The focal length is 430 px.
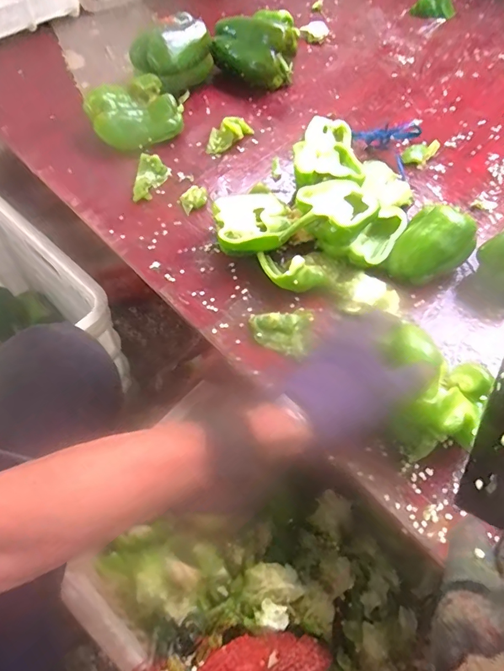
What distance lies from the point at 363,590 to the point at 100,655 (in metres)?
0.373

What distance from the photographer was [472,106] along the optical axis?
0.672m

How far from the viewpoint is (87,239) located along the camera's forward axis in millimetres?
1057

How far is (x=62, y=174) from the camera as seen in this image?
57.2 cm

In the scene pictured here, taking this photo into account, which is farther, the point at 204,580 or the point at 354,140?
the point at 354,140

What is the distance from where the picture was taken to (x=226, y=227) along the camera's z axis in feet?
1.528

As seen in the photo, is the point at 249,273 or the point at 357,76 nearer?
the point at 249,273

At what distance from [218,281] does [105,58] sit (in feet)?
1.688

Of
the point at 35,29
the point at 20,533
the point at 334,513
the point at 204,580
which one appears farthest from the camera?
the point at 35,29

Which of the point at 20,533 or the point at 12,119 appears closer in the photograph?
the point at 20,533

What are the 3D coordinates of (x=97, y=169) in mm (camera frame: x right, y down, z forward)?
(-212, -228, 591)

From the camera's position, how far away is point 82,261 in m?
1.057

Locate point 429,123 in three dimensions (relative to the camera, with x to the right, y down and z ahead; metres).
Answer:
(0.265, -0.316, 0.643)

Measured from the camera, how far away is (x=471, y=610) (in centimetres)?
18.6

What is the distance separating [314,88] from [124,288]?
0.505 metres

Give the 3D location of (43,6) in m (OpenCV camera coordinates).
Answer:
(-0.362, -0.570, 0.746)

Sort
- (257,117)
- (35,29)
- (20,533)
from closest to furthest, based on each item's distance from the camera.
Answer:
(20,533) < (257,117) < (35,29)

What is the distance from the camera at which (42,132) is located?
639 millimetres

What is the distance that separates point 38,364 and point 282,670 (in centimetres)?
32.1

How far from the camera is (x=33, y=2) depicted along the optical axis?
73.4 centimetres

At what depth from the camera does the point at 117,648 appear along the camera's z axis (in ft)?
1.171

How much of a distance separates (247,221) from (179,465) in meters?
0.300

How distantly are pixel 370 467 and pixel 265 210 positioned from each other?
291 millimetres
